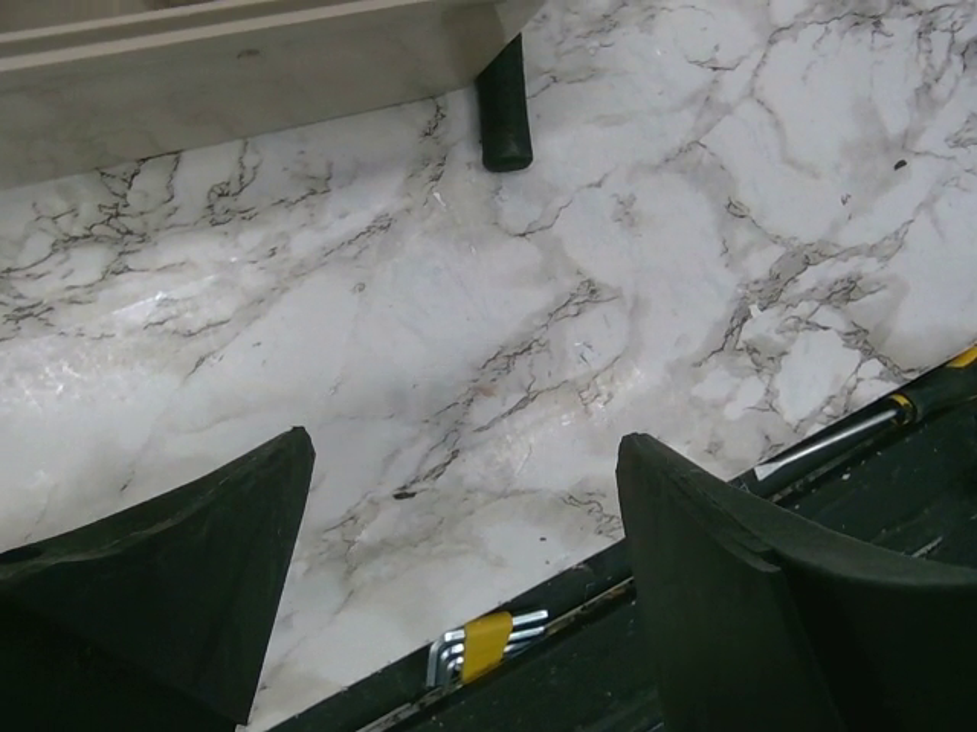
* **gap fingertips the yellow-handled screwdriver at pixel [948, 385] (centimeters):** 31.8
